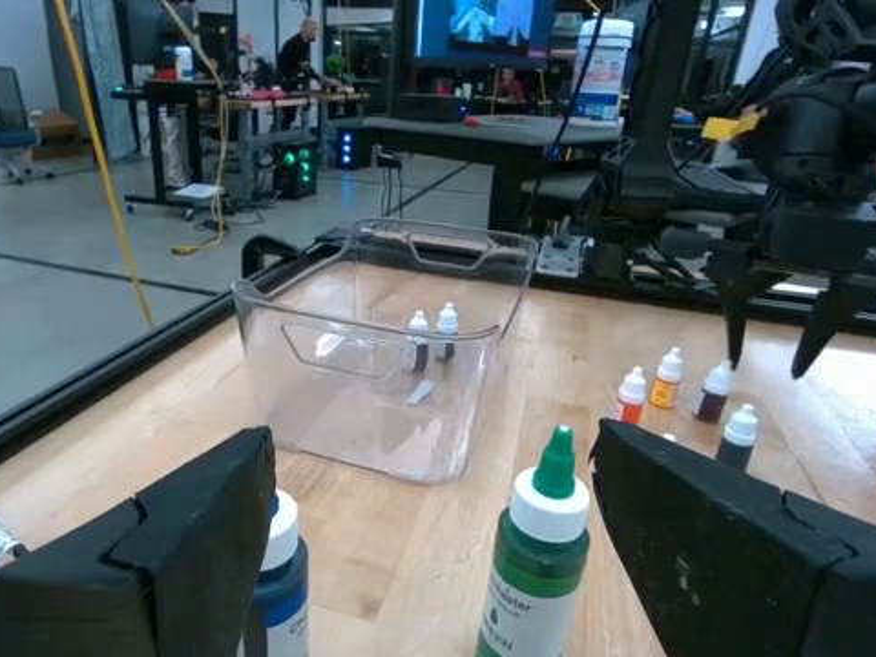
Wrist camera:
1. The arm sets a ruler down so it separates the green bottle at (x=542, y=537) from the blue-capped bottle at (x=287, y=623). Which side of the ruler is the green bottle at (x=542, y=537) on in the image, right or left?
right
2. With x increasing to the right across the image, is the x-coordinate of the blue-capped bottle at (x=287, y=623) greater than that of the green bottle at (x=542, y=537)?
no
